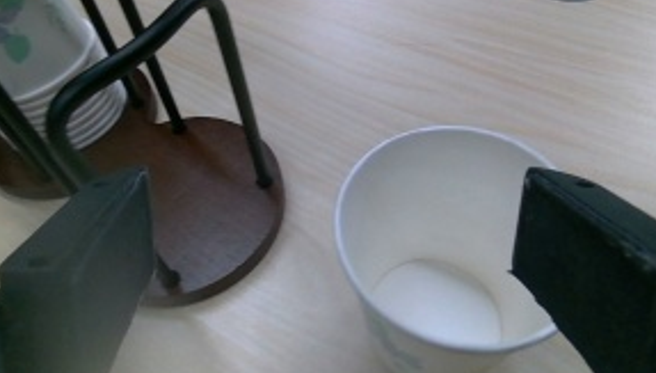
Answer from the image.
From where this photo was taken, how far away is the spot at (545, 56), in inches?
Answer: Somewhere near 11.7 in.
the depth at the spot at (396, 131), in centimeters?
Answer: Maybe 27.2 cm.
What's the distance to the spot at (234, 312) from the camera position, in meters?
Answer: Maybe 0.218 m.
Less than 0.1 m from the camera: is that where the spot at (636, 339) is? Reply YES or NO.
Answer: YES
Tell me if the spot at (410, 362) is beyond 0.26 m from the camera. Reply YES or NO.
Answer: NO
